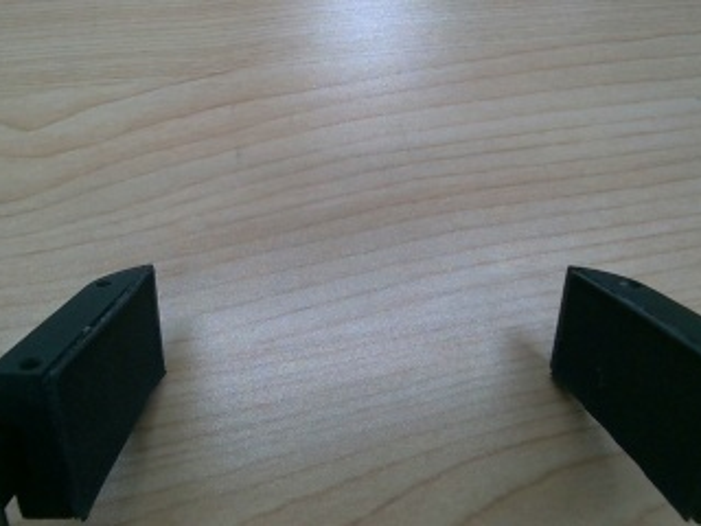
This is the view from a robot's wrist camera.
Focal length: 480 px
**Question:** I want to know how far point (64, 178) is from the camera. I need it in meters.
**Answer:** 0.119 m

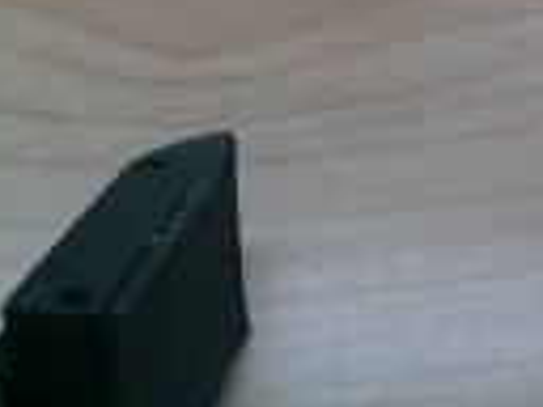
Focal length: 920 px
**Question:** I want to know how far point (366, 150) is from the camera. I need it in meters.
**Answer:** 0.119 m

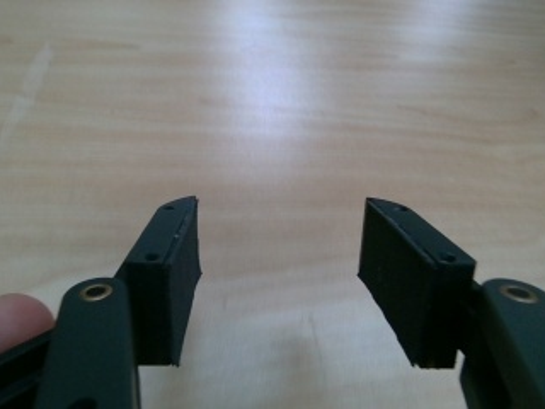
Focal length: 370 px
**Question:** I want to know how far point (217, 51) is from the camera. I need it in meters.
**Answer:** 0.232 m

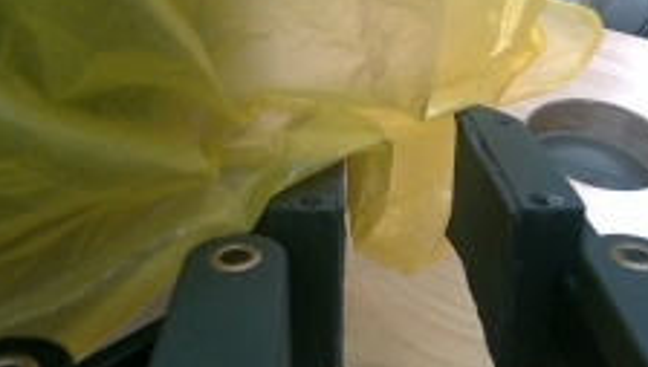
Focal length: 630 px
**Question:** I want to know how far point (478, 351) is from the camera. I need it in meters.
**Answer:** 0.151 m

